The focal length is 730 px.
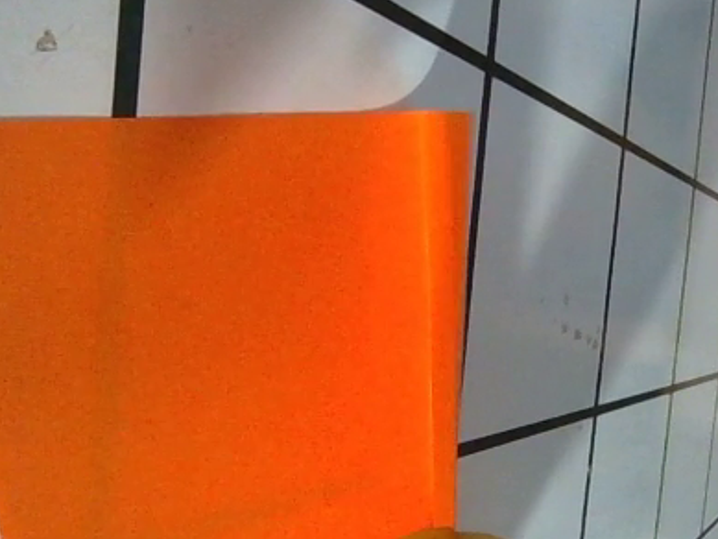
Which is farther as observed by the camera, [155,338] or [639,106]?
[639,106]

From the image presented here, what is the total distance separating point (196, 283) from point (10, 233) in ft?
0.089

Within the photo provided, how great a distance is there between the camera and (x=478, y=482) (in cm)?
20.0

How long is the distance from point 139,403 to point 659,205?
0.253m

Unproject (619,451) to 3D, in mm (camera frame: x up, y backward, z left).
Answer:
(-75, -288, -107)

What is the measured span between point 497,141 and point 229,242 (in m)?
0.097

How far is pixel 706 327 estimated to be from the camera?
0.381 meters

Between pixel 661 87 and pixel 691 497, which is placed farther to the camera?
pixel 691 497

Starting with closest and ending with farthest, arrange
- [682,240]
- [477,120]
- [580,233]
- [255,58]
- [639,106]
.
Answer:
[255,58]
[477,120]
[580,233]
[639,106]
[682,240]

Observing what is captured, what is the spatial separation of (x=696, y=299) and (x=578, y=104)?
18.3 centimetres

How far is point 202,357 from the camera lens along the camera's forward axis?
117 mm

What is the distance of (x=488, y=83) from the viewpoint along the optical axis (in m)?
0.186

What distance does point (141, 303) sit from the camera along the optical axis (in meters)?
0.108

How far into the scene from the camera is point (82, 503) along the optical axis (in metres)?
0.106

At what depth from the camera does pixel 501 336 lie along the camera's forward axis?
20.2cm

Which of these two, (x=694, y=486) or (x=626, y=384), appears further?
(x=694, y=486)

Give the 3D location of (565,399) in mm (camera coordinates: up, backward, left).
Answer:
(-44, -241, -70)

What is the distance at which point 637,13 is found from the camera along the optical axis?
0.859 feet

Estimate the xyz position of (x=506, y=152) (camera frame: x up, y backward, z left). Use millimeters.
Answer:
(32, -196, -40)

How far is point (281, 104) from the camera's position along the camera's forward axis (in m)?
0.133

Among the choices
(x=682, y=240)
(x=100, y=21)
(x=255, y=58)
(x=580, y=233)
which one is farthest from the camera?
(x=682, y=240)

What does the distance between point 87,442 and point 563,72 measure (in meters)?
0.173

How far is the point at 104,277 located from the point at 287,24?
2.26 inches
